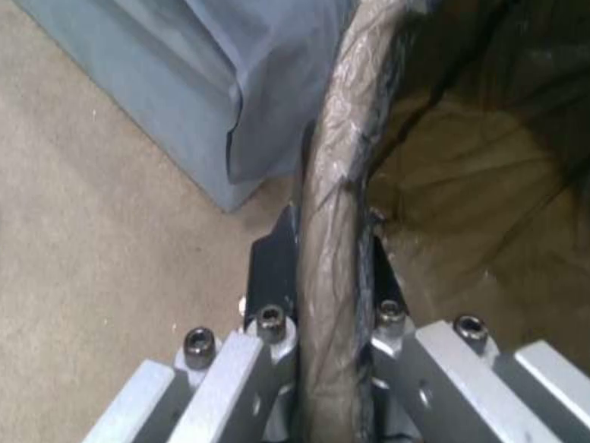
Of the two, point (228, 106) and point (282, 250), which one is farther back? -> point (228, 106)
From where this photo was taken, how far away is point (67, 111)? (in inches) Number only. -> 23.1
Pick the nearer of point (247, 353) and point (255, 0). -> point (247, 353)
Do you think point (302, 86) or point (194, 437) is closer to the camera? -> point (194, 437)
